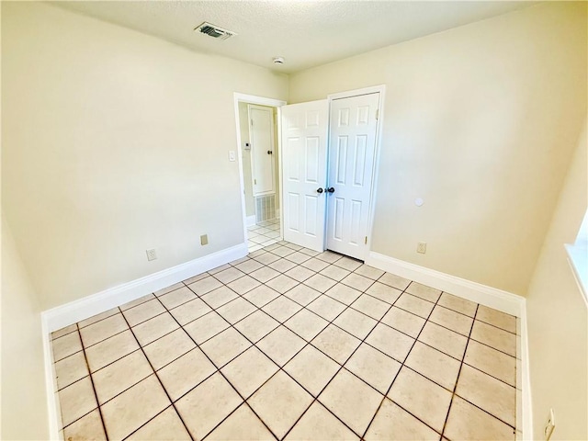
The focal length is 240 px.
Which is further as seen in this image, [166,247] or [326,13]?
[166,247]

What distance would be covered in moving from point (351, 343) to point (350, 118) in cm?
234

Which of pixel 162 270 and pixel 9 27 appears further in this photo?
pixel 162 270

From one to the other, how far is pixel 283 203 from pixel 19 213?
8.76 feet

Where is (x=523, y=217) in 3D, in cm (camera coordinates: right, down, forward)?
(187, -3, 196)

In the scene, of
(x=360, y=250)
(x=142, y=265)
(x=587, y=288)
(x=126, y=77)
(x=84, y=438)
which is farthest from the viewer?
(x=360, y=250)

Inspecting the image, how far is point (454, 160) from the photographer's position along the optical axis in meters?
2.19

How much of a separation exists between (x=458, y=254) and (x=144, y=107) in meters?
3.23

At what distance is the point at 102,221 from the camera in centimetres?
209

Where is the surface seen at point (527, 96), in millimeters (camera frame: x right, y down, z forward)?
(1735, -917, 1785)

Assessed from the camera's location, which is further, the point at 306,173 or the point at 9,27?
the point at 306,173

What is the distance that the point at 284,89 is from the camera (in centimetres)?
331

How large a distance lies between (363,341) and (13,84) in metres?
3.02

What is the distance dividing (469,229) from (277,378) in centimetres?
208

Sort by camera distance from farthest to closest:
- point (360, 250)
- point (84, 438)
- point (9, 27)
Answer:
point (360, 250)
point (9, 27)
point (84, 438)

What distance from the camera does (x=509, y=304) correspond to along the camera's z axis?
6.93 feet

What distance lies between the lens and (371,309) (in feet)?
7.23

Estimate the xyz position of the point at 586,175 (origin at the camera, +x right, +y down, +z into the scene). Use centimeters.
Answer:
(167, -26, 138)

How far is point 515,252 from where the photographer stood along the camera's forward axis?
80.7 inches

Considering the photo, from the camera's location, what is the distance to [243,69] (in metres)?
2.79

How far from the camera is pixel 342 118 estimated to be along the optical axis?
2.86 metres

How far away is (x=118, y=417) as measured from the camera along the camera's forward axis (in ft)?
4.35

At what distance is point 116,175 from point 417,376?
9.14ft
